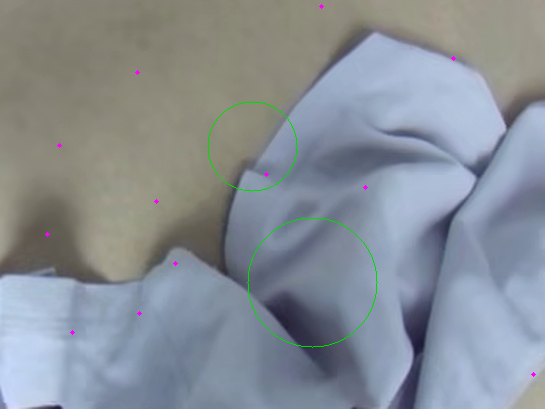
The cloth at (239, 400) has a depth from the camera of 13.8 cm.
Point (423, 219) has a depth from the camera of 25.3 cm.
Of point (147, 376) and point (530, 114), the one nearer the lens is point (147, 376).
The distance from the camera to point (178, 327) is 17.4 cm.
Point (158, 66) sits 21.4 cm from the camera.
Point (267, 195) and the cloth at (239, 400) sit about 10.2 cm from each other.
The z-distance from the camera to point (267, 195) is 22.3 cm.
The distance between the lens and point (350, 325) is 19.0 cm.
